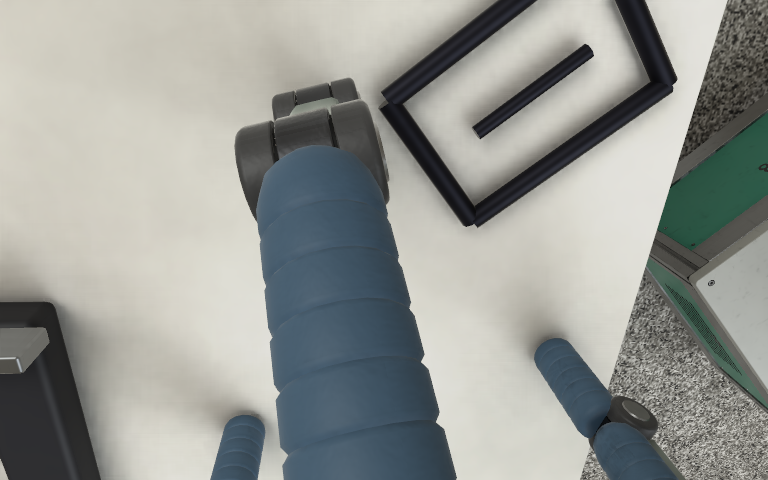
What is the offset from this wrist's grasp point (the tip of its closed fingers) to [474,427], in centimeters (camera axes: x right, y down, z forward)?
(4.0, 5.2, 2.9)

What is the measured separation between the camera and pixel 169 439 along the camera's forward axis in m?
0.187

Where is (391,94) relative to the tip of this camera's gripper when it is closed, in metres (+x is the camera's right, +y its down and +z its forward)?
(0.004, -0.069, -0.037)

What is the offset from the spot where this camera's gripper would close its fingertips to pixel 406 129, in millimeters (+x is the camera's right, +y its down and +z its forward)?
(8, -60, -33)

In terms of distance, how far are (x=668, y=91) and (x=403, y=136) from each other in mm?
82

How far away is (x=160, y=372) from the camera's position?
0.174 m

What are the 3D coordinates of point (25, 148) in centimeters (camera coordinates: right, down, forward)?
(-10.4, -2.6, 13.8)

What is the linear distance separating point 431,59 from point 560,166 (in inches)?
2.10

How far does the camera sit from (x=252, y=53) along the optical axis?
134 mm

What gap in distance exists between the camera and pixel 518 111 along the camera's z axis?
5.68 inches

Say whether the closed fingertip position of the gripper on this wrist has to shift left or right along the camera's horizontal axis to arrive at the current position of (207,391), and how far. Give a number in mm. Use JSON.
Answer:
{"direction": "left", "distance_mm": 65}

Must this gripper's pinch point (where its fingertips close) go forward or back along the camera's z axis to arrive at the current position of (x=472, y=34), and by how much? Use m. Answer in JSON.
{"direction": "back", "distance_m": 0.042}

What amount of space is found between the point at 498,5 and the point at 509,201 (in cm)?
5.8

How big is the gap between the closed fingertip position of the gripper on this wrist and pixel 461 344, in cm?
3.6

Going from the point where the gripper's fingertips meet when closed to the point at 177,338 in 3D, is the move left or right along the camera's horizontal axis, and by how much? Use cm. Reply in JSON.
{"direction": "left", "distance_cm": 7.2}

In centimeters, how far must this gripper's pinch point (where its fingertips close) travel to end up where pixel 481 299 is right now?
3.8

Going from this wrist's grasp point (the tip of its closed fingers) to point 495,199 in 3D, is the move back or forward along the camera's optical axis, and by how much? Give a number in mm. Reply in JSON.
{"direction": "back", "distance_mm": 19}

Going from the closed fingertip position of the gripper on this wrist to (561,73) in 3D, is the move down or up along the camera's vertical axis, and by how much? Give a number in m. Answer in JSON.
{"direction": "up", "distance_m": 0.076}

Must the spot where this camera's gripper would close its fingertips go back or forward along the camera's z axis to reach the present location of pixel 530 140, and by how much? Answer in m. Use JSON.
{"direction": "back", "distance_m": 0.020}

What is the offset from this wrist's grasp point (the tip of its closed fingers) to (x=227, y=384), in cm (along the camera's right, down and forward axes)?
(-5.7, 2.7, 0.6)
